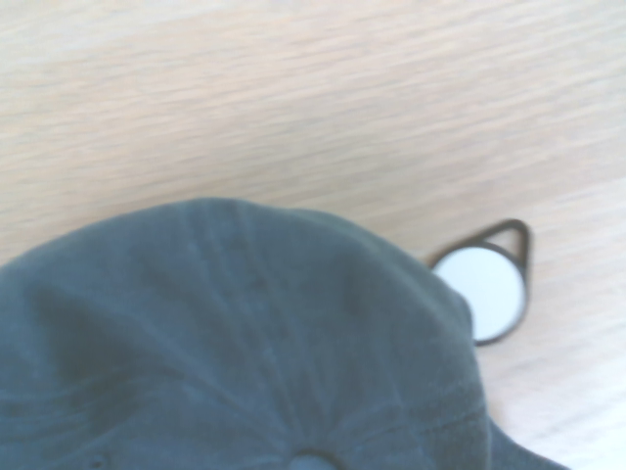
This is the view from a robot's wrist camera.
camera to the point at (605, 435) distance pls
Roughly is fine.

189 mm

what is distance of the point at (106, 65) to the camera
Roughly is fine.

192 mm

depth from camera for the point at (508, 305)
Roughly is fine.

187 mm

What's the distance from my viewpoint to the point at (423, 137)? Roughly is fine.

191 mm

